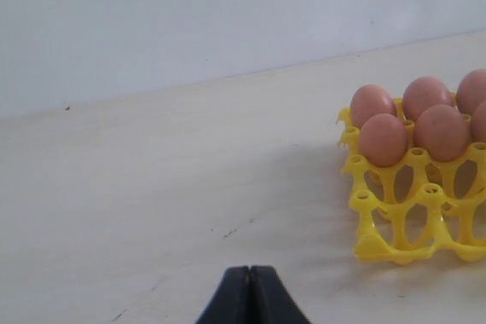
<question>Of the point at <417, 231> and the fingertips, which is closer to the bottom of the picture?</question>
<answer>the fingertips</answer>
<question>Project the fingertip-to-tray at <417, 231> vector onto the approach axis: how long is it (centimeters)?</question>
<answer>19.9cm</answer>
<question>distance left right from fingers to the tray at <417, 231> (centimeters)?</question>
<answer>13.5cm to the right</answer>
